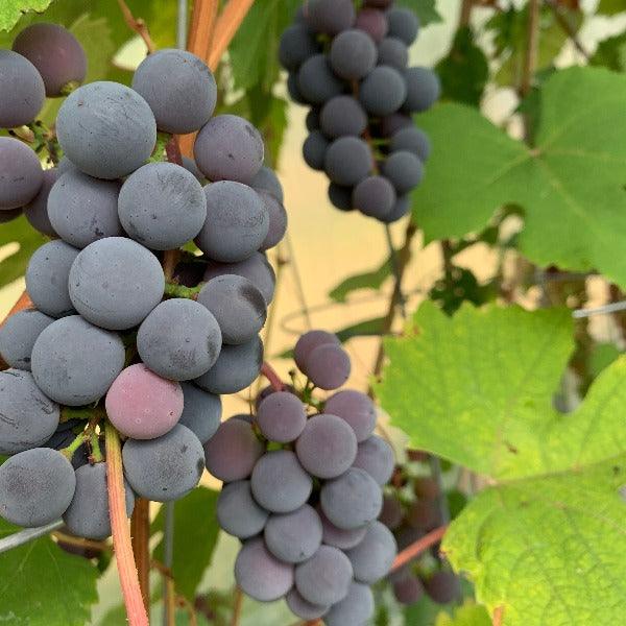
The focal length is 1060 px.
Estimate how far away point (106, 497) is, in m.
0.230
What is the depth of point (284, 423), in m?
0.275
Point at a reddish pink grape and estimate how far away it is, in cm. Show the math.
Location: (143, 403)
Edges: (109, 390), (179, 415)
Size in the image = √((179 − 109)² + (415 − 390)²) = 74 px
Physical size ≈ 1.6 cm
Depth = focal length × physical size / size in the image = 1060 × 1.6 / 74 = 22.9 cm
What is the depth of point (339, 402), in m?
0.291
